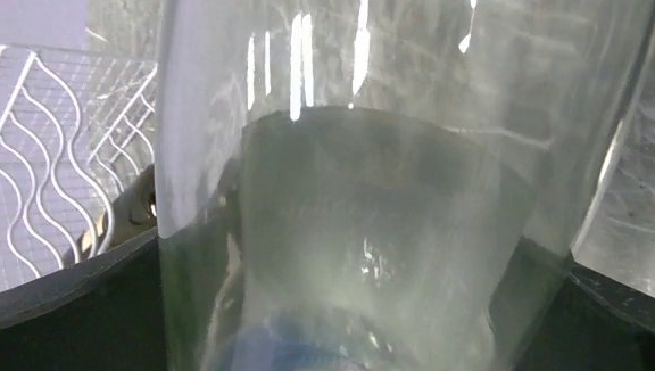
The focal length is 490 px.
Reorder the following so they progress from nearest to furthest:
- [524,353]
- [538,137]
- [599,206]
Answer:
1. [524,353]
2. [538,137]
3. [599,206]

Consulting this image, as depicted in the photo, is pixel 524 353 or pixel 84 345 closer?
pixel 84 345

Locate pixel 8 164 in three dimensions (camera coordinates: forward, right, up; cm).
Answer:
(53.1, -32.7, 2.2)

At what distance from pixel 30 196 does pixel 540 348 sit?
55.6 cm

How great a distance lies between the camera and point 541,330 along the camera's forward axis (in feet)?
0.360

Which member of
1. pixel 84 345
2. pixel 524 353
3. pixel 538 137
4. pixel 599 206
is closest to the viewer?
pixel 84 345

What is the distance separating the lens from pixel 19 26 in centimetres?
60.0

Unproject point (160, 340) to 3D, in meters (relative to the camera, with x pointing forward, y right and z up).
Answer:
(0.121, -0.039, -0.037)

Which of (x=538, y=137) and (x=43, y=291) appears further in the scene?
(x=538, y=137)

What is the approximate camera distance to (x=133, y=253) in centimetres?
11.4

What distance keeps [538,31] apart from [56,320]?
0.169 m

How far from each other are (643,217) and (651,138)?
0.124ft

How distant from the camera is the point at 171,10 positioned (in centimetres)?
50.6

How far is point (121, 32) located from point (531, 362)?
1.928 ft

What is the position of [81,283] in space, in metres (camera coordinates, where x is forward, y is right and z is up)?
(0.096, -0.046, -0.018)

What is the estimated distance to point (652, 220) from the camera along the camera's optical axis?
21.7 cm

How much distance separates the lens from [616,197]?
227 mm

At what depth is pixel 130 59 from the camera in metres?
0.565

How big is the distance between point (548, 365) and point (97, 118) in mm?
627

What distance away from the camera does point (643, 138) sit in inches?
8.55

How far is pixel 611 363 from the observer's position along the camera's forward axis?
0.079 metres

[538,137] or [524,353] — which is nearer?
[524,353]

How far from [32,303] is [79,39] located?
65.3 centimetres
